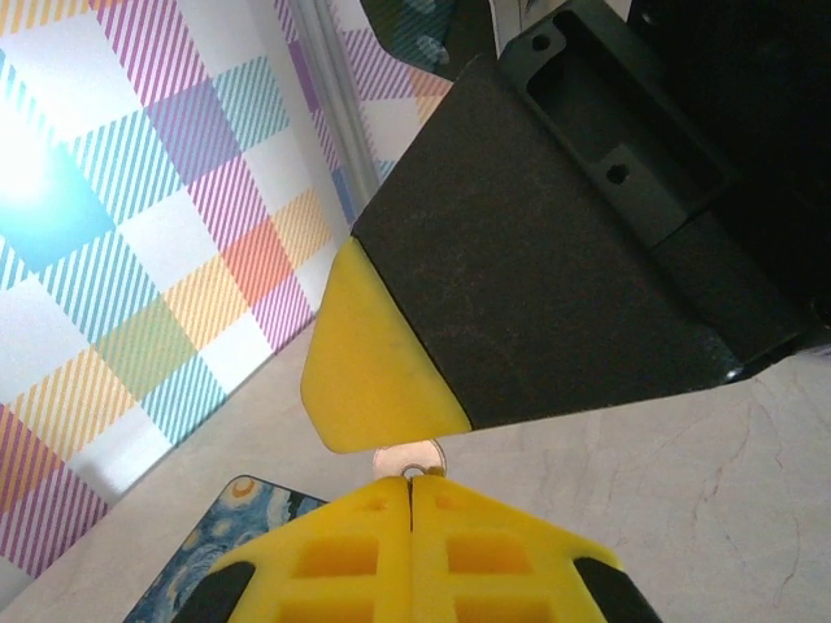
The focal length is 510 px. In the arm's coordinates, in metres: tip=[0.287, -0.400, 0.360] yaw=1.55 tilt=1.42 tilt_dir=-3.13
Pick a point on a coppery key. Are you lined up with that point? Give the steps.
Coppery key: at (410, 458)
Where the gripper would land if it went straight down: (412, 506)
Offset right in the image ≈ 0.001 m
Offset up in the image ≈ 0.006 m
Image right, in the arm's axes = (cos(yaw), sin(yaw)) = (cos(1.55), sin(1.55)) = (0.021, 1.000)
Image up, in the arm's axes = (-sin(yaw), cos(yaw)) = (-1.000, 0.021)
Move = offset right * image right + offset up * image up = 0.001 * (0.021, 1.000) + 0.006 * (-1.000, 0.021) = (-0.006, 0.001) m
Goal = tip + move = (0.287, -0.400) + (-0.006, 0.001) = (0.281, -0.399) m
Distance to move = sqrt((-0.006)^2 + 0.001^2) = 0.006 m
Lined up (within 0.02 m)? 0.006 < 0.02, so yes
